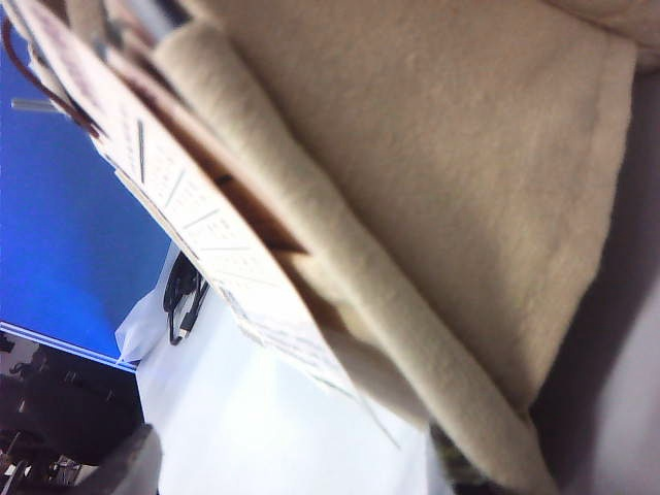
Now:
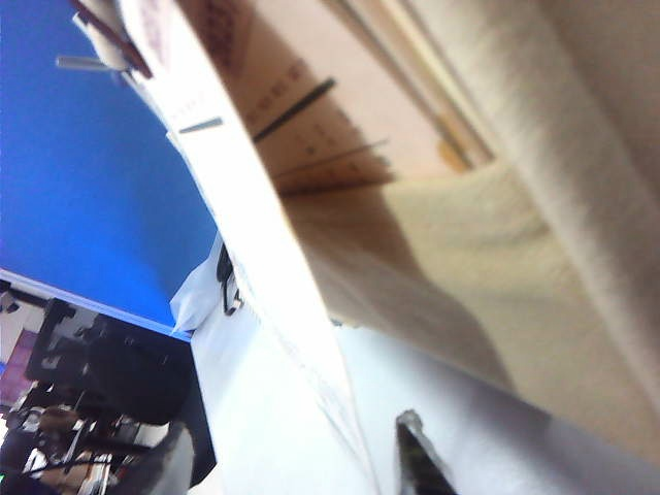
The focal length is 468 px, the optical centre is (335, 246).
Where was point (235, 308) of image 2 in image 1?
[181, 337]
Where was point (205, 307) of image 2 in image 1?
[151, 338]
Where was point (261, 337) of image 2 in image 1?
[206, 362]
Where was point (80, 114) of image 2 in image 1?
[29, 146]
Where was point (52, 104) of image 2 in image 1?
[0, 135]
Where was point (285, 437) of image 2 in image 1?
[226, 453]
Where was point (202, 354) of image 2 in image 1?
[147, 384]
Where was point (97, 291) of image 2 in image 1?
[38, 322]
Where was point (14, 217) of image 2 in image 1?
out of view
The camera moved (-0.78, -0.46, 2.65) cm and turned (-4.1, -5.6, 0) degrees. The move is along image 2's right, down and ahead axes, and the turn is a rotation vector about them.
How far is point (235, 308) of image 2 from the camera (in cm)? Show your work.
Match in image 1: (181, 337)
Lens distortion: small
Without the rotation = (181, 337) rotated by (4.1, 5.6, 0) degrees = (232, 301)
Disparity in y = 301 - 308 = -7 px, too small to triangulate
Depth by eye: about 45.3 cm
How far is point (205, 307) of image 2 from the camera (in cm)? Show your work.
Match in image 1: (151, 338)
Lens distortion: small
Without the rotation = (151, 338) rotated by (4.1, 5.6, 0) degrees = (204, 301)
Disparity in y = 301 - 307 = -6 px, too small to triangulate
Depth by eye: about 53.9 cm
